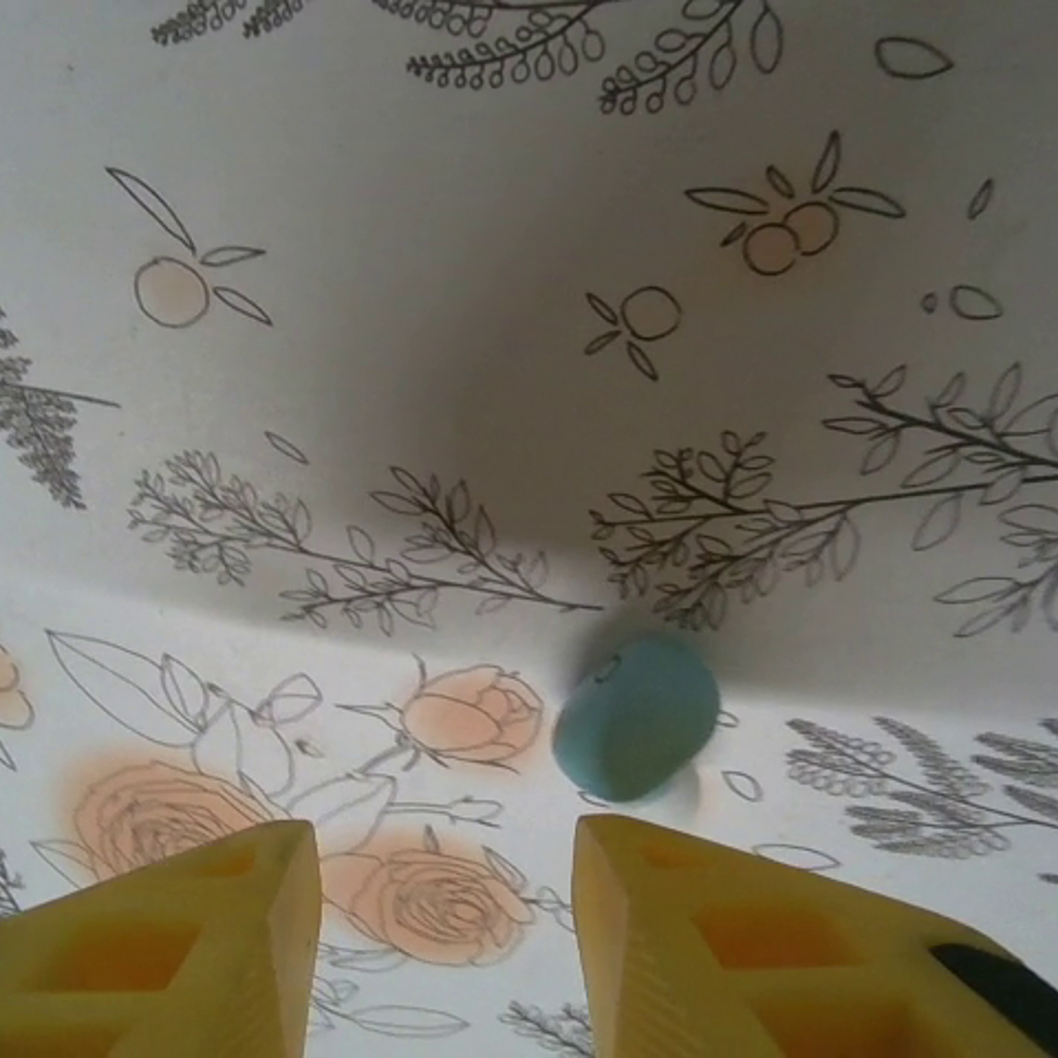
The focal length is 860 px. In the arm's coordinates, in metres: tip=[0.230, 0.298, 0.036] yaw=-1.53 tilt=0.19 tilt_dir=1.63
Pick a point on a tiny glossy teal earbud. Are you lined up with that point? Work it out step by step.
Tiny glossy teal earbud: at (642, 715)
Spot straight below the gripper: (479, 714)
Gap right in the image ≈ 0.020 m
Gap up in the image ≈ 0.008 m
Image right, in the arm's axes = (cos(yaw), sin(yaw)) = (cos(-1.53), sin(-1.53)) = (0.041, -0.999)
Image up, in the arm's axes = (-sin(yaw), cos(yaw)) = (0.999, 0.041)
Move = gap right · image right + gap up · image up = 0.020 · (0.041, -0.999) + 0.008 · (0.999, 0.041) = (0.009, -0.020) m
New position = tip + move = (0.230, 0.298) + (0.009, -0.020) = (0.239, 0.278) m
Length of the move = √(0.009² + (-0.020)²) = 0.022 m
Lined up (within 0.02 m)? 0.022 ≥ 0.02, so no
